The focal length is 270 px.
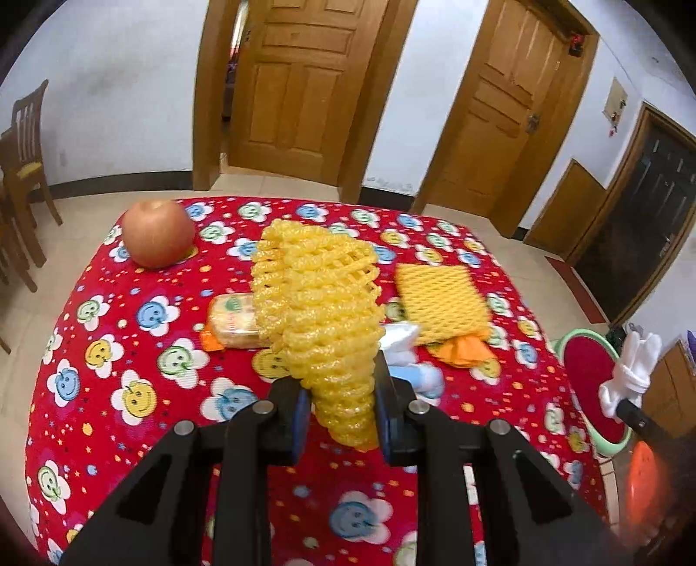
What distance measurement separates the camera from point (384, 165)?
137.9 centimetres

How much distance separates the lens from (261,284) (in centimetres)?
9.7

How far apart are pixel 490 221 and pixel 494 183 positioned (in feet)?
1.181

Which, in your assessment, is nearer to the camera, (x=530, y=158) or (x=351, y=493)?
(x=351, y=493)

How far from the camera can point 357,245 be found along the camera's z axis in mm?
109

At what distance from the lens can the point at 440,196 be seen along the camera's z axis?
1804mm

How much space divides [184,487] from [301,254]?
82 mm

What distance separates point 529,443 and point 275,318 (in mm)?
94

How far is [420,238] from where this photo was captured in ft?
1.158

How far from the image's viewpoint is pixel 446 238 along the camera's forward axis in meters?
0.374

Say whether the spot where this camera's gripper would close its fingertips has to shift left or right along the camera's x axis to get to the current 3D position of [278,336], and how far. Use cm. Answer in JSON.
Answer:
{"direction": "left", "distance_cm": 2.4}

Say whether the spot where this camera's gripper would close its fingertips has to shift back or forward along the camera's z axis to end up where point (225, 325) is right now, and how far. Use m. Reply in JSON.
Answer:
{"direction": "forward", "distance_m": 0.041}

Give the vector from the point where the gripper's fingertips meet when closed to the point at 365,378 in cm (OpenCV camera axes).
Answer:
(0.8, -0.3, -4.0)

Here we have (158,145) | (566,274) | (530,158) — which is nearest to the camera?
(158,145)

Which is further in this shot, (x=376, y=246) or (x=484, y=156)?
(x=484, y=156)

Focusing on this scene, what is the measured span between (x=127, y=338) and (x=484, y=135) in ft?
6.692

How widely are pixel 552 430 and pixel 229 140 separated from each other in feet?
6.391

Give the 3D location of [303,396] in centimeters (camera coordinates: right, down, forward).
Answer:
(-1.4, 3.7, 8.6)

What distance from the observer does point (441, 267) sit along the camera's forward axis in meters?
0.254

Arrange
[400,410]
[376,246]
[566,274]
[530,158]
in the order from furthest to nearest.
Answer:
[566,274] > [530,158] > [376,246] > [400,410]

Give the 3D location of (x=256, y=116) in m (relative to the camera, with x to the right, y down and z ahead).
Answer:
(-0.542, -1.057, 1.340)

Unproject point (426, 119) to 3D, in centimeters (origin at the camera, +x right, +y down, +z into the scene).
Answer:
(43.4, -90.0, 117.8)

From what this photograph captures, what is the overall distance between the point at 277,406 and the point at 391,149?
1488mm

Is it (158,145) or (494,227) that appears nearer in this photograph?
(158,145)

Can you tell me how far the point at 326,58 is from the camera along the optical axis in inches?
42.02

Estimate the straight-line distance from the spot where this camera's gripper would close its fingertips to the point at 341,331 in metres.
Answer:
0.048

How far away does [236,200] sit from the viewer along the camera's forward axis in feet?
1.032
